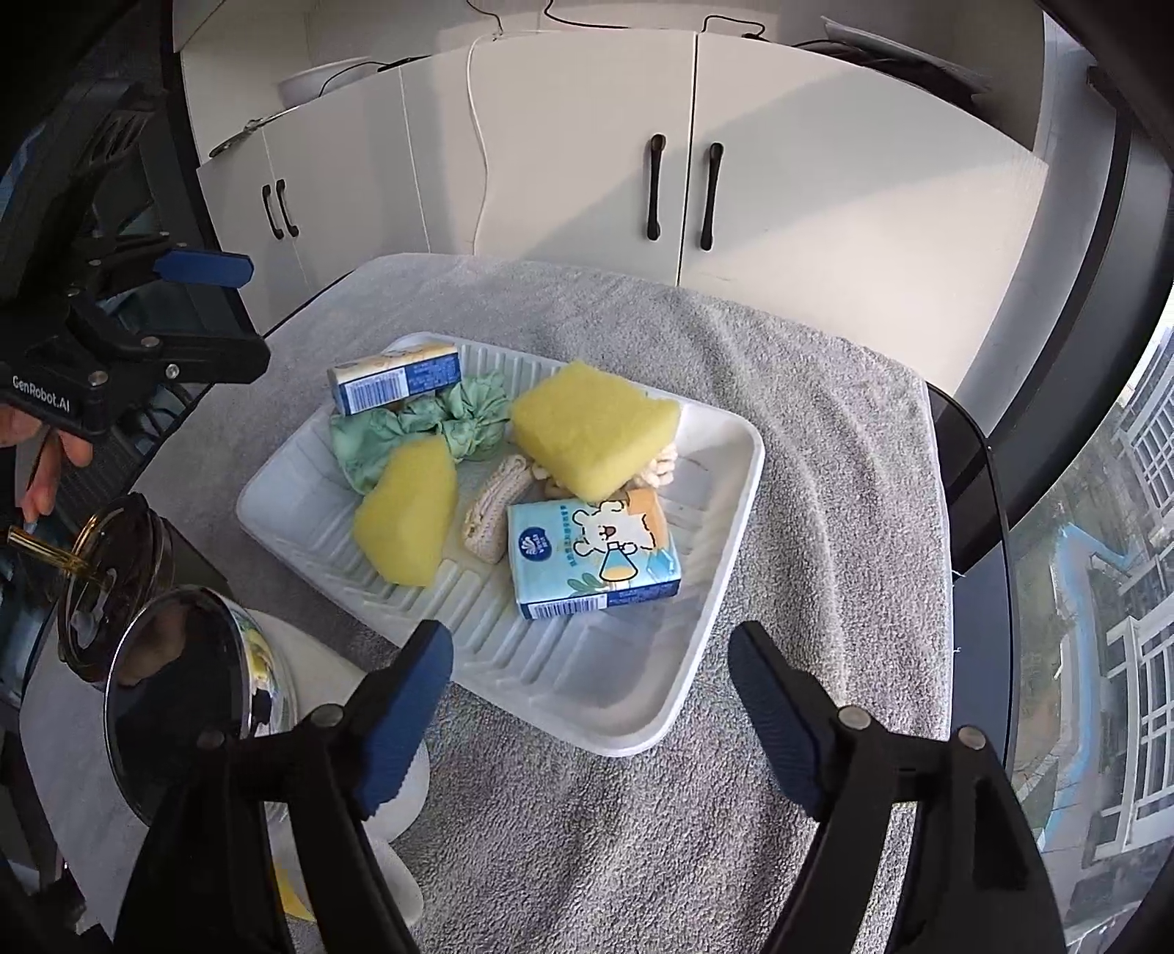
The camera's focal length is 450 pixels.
Name the side of the orange tissue pack located at 397,379 where the blue tissue pack located at 595,558 isn't, left or right.
Options: left | right
left

Dragging the mouse pointer from the blue tissue pack located at 595,558 to the orange tissue pack located at 397,379 in this image, which way would it move, right or left?
Options: left | right
left

